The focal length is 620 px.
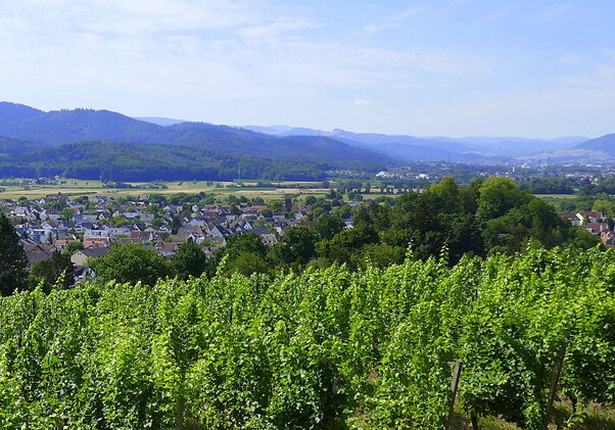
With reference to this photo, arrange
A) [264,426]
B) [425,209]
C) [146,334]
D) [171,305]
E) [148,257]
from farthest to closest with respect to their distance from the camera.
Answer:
[425,209]
[148,257]
[171,305]
[146,334]
[264,426]

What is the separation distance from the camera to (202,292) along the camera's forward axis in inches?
889

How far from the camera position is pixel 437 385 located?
1231 centimetres

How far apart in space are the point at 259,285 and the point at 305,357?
1449cm

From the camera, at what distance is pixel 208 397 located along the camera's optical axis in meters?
12.1

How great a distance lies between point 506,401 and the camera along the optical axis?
13.2 m

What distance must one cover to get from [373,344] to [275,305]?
2.81 meters

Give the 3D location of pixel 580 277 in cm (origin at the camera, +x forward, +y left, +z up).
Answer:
(2380, -927, -209)

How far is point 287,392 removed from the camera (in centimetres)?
1050

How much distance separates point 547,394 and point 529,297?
3577 mm

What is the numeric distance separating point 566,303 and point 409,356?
381 cm

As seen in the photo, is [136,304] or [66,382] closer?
[66,382]

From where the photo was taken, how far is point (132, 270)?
54577 millimetres

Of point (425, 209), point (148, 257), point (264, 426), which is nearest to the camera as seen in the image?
point (264, 426)

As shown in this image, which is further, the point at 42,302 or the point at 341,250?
the point at 341,250

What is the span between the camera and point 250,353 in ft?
38.7

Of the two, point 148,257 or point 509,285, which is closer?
point 509,285

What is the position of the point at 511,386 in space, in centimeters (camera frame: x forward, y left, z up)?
(1298, -376, -324)

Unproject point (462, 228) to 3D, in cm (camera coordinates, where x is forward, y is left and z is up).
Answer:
(7328, -1663, -133)

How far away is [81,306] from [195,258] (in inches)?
1711

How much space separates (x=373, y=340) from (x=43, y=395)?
8024 mm

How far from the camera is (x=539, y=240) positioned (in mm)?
73705

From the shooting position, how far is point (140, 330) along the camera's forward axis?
1351cm
